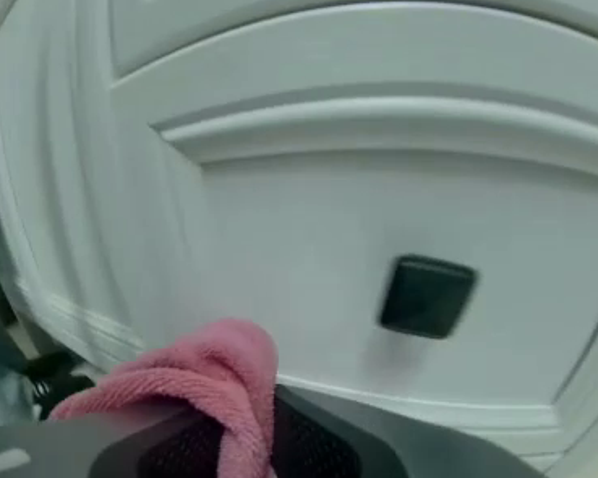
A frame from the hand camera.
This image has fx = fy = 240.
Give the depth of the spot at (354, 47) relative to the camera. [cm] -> 7.4 centimetres
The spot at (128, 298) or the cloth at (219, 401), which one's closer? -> the cloth at (219, 401)
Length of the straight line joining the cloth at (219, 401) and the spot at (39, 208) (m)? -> 0.252 metres
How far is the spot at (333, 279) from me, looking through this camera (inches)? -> 4.3 inches
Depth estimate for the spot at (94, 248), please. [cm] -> 14.8 centimetres
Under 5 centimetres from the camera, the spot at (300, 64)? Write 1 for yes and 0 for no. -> 0
